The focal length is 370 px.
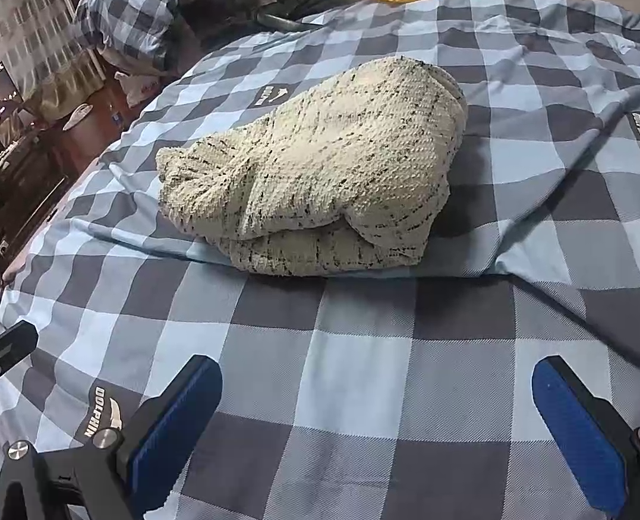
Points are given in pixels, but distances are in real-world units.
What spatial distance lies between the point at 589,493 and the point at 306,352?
237mm

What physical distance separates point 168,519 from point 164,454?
0.749 ft

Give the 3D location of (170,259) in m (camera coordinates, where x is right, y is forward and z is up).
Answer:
(-0.171, 0.393, 0.000)

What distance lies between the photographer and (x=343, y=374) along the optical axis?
0.263m

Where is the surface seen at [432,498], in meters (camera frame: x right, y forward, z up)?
(0.067, 0.194, -0.157)

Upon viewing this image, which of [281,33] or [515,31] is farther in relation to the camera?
[281,33]

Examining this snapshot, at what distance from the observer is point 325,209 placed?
0.773 ft

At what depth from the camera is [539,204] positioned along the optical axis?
0.929ft

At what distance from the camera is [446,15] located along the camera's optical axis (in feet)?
2.078

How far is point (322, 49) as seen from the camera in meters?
0.666

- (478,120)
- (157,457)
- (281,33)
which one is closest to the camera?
(157,457)

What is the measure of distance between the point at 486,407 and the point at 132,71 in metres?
1.846

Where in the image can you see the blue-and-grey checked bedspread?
(437, 325)

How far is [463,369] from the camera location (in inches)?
9.49

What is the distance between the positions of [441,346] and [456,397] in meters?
0.041

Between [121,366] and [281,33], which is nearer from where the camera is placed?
[121,366]

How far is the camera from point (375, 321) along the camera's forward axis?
28.3 centimetres

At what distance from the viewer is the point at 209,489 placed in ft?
0.762
